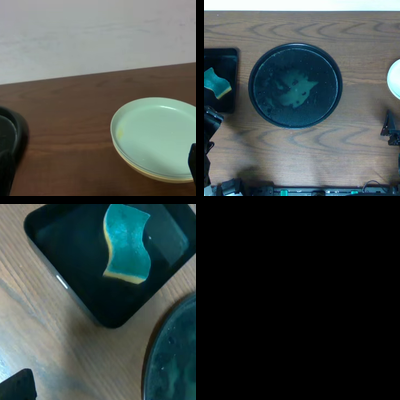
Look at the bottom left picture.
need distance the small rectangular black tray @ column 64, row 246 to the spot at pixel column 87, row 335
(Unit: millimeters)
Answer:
134 millimeters
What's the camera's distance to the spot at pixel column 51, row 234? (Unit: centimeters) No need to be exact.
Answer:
33 centimeters
